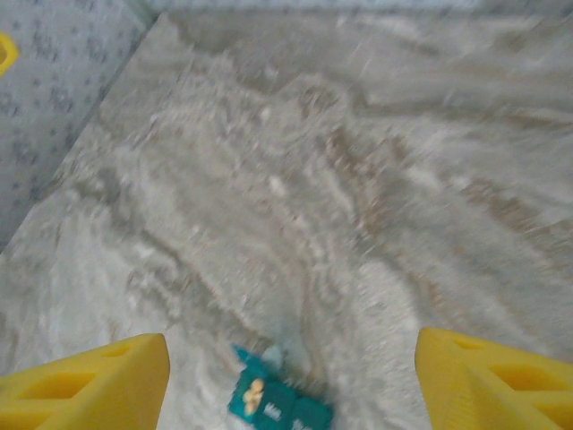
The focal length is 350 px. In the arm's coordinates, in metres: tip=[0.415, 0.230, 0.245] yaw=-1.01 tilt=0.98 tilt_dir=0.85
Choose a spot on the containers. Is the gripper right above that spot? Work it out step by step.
Containers: at (285, 408)
Where the gripper would land: (401, 378)
Error right in the picture ≈ -0.092 m
Error up in the picture ≈ -0.019 m
Picture right, in the arm's axes = (cos(yaw), sin(yaw)) = (cos(-1.01), sin(-1.01)) = (0.532, -0.847)
Picture up, in the arm's axes = (-sin(yaw), cos(yaw)) = (0.847, 0.532)
Move = error right × picture right + error up × picture up = -0.092 × (0.532, -0.847) + (-0.019) × (0.847, 0.532) = (-0.065, 0.068) m
Target = tip + move = (0.415, 0.230) + (-0.065, 0.068) = (0.350, 0.298) m
Length of the move = √((-0.065)² + 0.068²) = 0.094 m
Lined up (within 0.02 m)? 0.094 ≥ 0.02, so no
